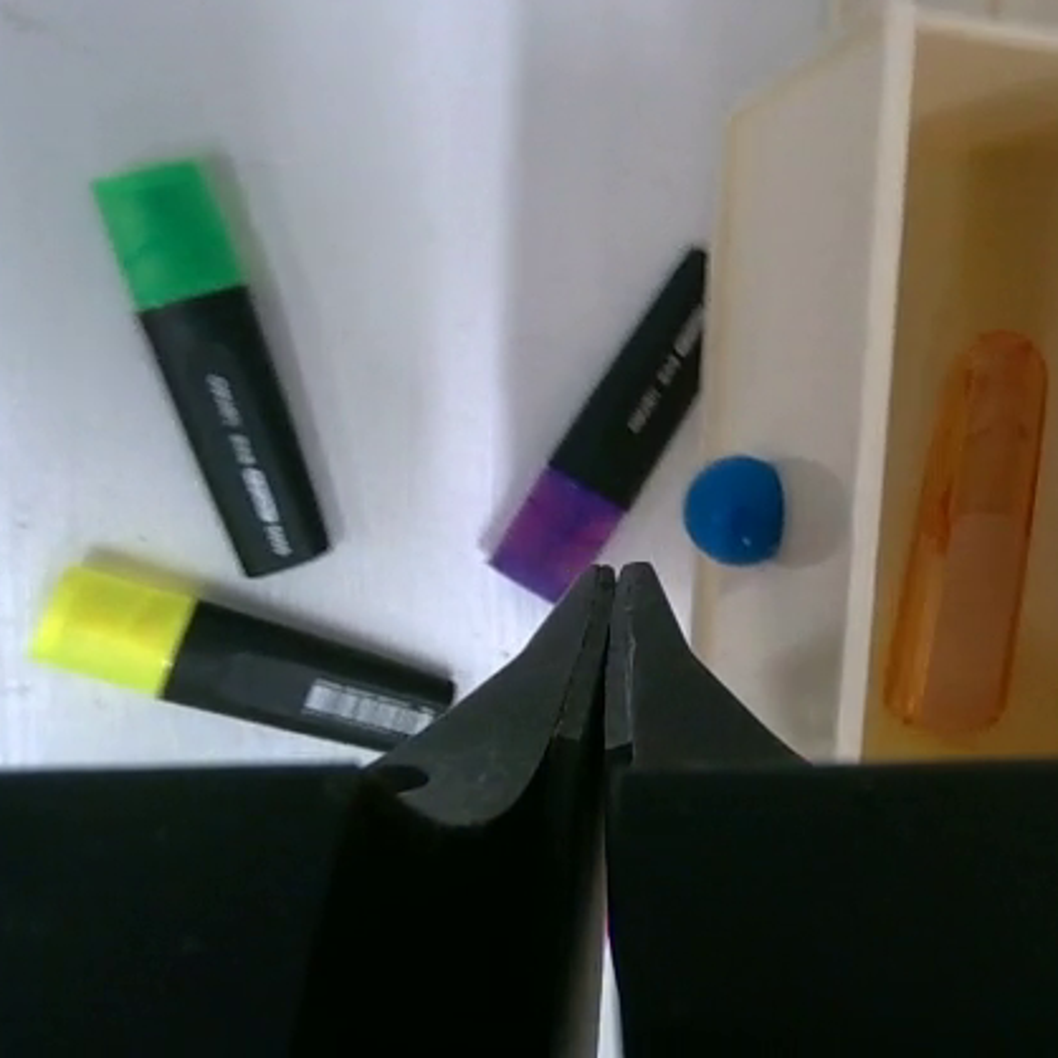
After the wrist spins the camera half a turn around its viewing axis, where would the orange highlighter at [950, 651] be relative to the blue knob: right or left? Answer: Left
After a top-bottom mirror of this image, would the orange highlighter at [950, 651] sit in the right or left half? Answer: Right
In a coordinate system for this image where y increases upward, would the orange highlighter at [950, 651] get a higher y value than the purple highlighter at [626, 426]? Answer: No
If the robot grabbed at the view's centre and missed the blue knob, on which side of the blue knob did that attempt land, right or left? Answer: Left
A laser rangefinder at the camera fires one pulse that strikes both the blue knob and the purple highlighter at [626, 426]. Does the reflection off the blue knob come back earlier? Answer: Yes
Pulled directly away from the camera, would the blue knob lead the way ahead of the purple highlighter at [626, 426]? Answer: No
